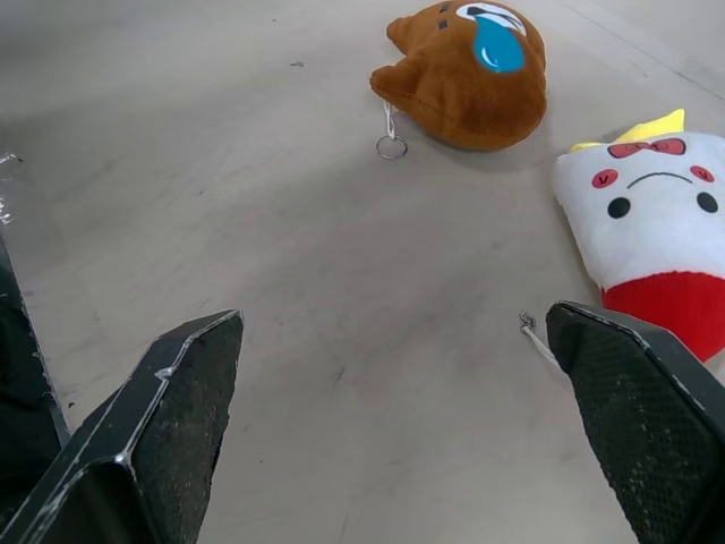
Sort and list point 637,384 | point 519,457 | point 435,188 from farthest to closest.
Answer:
1. point 435,188
2. point 519,457
3. point 637,384

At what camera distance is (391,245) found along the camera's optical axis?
198mm

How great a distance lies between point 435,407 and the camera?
16.1cm

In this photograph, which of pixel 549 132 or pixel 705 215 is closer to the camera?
pixel 705 215

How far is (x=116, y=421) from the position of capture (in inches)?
2.39

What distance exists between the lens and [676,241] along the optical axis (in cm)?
15.5

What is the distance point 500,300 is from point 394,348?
49 millimetres

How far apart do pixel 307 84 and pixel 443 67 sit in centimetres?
8.2

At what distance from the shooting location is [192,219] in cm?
20.5

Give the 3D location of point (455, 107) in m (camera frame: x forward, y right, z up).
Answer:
(0.215, 0.048, 0.080)

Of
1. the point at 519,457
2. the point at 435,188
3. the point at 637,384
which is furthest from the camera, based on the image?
the point at 435,188

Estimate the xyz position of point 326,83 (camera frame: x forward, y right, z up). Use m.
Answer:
(0.256, -0.017, 0.109)

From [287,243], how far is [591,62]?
0.724 feet

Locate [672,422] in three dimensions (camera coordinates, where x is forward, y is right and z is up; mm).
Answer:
(64, 46, -22)

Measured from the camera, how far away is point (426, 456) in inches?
5.94

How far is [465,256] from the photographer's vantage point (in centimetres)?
19.6

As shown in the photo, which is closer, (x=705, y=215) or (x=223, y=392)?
(x=223, y=392)

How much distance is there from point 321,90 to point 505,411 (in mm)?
195

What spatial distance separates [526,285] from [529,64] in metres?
0.110

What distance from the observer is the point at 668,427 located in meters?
0.065

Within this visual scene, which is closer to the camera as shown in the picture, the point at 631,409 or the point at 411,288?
the point at 631,409

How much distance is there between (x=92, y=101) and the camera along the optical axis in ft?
0.811

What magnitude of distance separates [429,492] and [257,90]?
0.221 metres
